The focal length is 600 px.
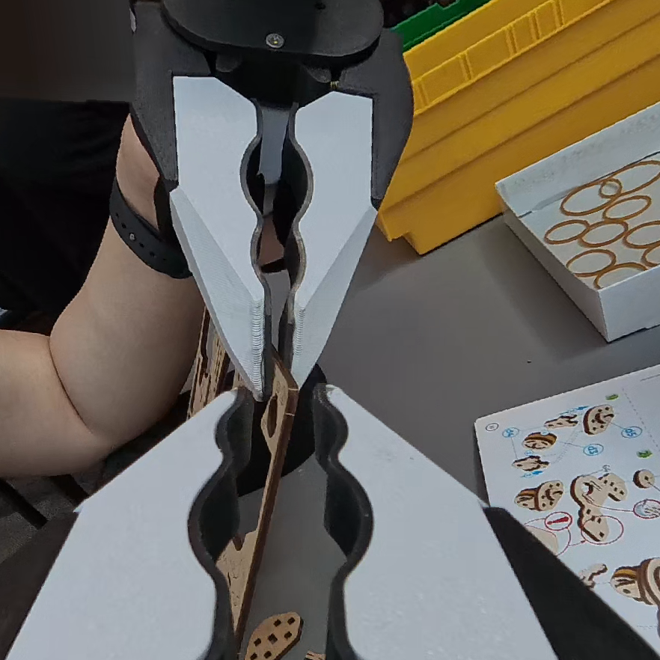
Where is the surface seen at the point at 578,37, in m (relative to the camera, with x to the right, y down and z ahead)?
(0.161, -0.185, 0.459)

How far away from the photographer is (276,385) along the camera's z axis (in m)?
0.161

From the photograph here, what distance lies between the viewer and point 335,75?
218 mm

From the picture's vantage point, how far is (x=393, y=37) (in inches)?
8.87

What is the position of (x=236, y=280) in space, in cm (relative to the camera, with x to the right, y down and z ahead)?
(-2.6, -1.2, 16.9)

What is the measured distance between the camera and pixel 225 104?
19.7 cm

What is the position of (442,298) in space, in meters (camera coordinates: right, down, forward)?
(0.077, -0.016, 0.448)

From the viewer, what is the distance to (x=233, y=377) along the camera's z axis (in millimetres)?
201

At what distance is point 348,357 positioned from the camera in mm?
437

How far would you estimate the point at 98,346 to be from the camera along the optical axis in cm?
39.1

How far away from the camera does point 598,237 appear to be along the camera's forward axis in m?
0.423

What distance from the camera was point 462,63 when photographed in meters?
0.645
